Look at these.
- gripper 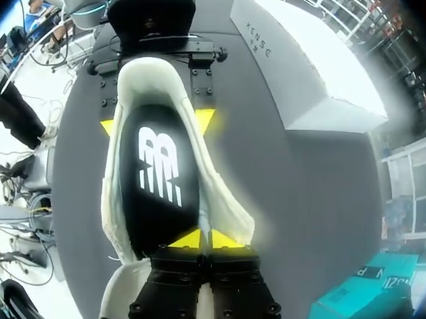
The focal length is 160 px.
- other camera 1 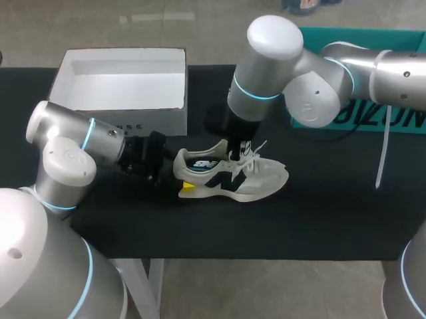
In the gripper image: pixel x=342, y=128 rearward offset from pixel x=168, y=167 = 125 mm.
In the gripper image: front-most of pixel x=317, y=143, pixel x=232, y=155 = Pixel x=232, y=155.
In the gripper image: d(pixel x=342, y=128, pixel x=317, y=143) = 82 mm.
